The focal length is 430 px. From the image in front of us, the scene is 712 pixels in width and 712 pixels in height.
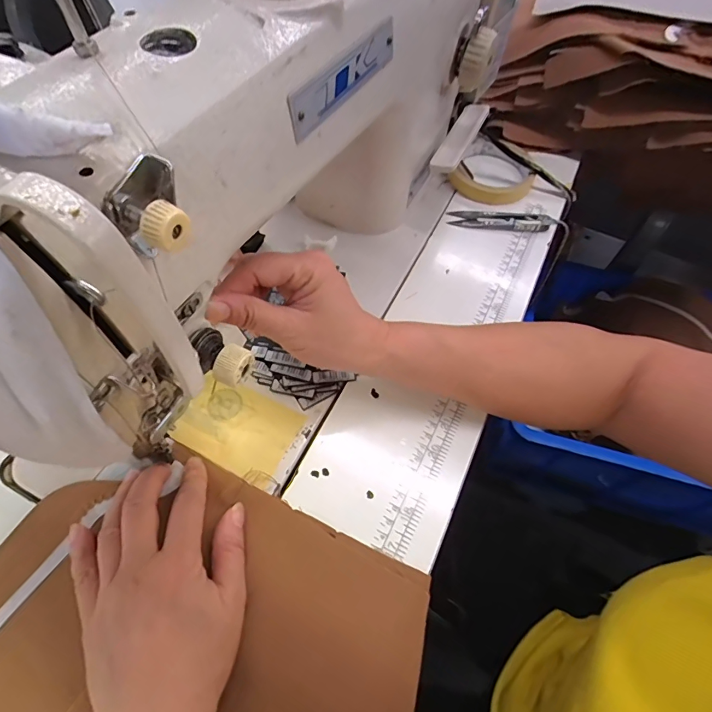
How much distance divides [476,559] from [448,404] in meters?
0.20

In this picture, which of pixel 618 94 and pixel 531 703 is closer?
pixel 531 703

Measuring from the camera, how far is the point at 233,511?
28.2cm

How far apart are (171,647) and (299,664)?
2.87 inches

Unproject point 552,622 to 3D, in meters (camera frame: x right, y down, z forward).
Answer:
(0.184, 0.249, 0.405)

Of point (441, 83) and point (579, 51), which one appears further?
point (579, 51)

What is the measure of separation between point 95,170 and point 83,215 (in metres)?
0.04

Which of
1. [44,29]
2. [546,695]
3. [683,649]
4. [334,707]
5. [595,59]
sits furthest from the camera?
[44,29]

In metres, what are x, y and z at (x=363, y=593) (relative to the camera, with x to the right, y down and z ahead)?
(0.005, 0.147, 0.268)

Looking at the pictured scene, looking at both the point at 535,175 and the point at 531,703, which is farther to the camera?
the point at 535,175

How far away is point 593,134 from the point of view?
18.46 inches

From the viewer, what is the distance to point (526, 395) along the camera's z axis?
301mm

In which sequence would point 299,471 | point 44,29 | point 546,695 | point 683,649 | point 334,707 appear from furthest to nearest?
point 44,29 > point 546,695 > point 299,471 > point 334,707 > point 683,649

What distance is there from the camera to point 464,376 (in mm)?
297

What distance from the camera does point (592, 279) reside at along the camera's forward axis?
2.401 feet

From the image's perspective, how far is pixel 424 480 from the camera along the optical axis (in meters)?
0.31

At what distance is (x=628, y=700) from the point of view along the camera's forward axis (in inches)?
8.20

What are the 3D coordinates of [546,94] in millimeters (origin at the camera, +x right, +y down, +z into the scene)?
(206, -282, 469)

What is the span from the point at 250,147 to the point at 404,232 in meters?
0.27

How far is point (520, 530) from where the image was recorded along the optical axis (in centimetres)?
46.9

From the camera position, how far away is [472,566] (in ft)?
1.46

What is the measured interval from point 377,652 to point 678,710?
147mm

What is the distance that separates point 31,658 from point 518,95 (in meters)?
0.64
